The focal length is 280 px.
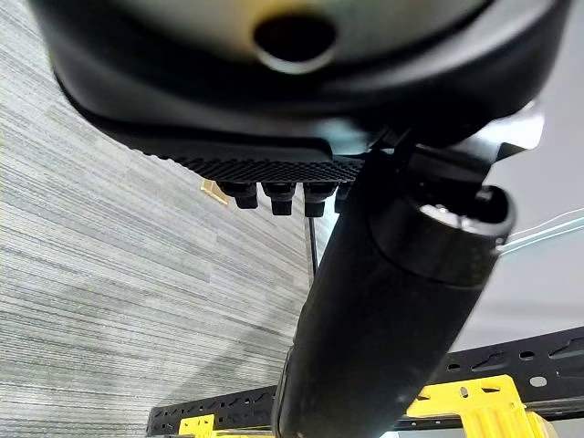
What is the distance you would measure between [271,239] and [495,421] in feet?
3.04

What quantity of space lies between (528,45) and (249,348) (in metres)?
0.85

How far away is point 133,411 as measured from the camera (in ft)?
1.66

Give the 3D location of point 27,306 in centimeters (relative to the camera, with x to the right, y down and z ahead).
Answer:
(-44.7, 12.3, 45.0)

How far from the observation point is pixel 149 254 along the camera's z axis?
2.171 ft

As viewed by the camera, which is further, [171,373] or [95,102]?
[171,373]

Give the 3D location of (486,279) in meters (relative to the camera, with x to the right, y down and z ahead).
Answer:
(0.044, 0.011, 0.064)

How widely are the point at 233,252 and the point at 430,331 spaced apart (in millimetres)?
859

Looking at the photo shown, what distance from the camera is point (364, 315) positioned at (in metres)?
0.07

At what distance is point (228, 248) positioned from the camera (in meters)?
0.88

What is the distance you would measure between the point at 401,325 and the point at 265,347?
0.84 m

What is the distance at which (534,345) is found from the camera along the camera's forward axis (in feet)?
0.71

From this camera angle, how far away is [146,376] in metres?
0.55

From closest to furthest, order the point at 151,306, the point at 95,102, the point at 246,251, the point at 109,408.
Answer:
1. the point at 95,102
2. the point at 109,408
3. the point at 151,306
4. the point at 246,251

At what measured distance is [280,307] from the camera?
0.97m

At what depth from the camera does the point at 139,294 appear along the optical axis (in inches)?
23.73

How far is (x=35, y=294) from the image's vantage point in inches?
18.28

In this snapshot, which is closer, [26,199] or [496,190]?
[496,190]

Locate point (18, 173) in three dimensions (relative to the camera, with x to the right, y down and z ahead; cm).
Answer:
(-53.6, -11.0, 52.2)

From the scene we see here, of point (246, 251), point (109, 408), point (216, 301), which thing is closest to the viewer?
point (109, 408)

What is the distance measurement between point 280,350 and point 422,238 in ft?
2.98

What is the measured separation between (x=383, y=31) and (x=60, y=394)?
2.068 ft

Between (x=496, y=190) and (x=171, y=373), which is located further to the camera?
(x=171, y=373)
